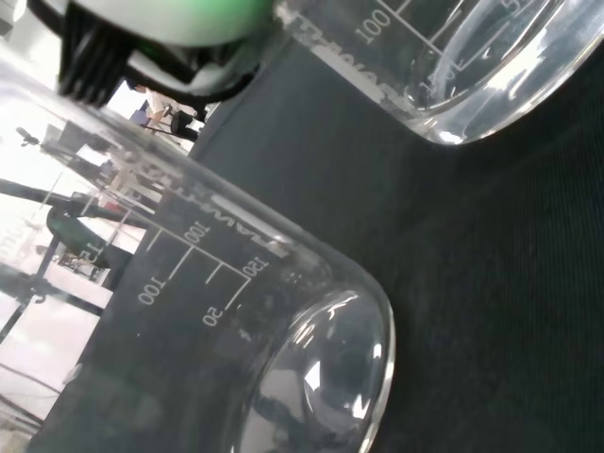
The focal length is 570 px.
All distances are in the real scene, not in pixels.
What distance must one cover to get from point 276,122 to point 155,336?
8.90 inches

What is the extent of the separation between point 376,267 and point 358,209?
1.29 inches

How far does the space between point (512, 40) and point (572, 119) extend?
0.060 ft

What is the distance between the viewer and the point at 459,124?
0.110m

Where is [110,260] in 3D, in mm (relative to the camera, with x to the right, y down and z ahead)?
(-46, 8, 137)

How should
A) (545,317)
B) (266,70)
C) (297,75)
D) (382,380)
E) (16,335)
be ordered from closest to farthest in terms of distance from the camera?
1. (545,317)
2. (382,380)
3. (16,335)
4. (297,75)
5. (266,70)

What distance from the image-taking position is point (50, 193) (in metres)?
0.131

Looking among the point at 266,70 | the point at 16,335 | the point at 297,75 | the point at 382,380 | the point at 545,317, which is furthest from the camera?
the point at 266,70

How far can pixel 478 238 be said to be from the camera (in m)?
0.110

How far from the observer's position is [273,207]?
24.6cm

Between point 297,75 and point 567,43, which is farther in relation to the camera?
point 297,75

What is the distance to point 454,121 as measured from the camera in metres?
0.110

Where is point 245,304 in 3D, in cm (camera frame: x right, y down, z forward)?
(-1.5, 1.9, 14.4)

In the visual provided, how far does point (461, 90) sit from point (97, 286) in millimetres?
92

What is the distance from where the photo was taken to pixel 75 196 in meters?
0.132

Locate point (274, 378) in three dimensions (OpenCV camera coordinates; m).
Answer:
(-0.007, 0.037, 0.141)

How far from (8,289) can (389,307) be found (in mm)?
84

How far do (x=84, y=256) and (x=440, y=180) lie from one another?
8.5 cm

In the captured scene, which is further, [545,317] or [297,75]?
[297,75]

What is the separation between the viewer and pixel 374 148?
0.184 meters

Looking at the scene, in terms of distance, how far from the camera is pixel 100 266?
0.137 m

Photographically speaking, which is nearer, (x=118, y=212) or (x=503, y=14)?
(x=503, y=14)

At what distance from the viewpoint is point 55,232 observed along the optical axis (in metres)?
0.133
